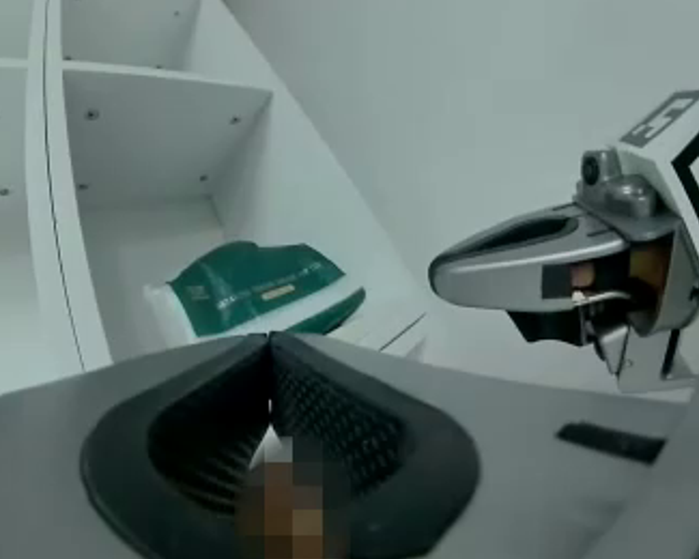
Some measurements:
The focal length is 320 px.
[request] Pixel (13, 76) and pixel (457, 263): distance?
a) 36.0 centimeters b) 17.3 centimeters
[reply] a
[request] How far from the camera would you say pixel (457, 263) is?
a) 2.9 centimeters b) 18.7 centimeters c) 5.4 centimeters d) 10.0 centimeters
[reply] b
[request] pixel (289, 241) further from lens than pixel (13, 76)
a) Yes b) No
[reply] a
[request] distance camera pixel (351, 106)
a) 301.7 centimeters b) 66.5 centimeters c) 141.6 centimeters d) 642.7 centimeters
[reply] b
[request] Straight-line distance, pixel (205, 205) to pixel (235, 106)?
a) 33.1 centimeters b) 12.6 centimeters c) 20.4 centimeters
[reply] c
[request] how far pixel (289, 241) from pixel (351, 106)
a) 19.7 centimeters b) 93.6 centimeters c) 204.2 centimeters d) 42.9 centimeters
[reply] d
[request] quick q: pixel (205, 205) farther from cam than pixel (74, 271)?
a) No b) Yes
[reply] b
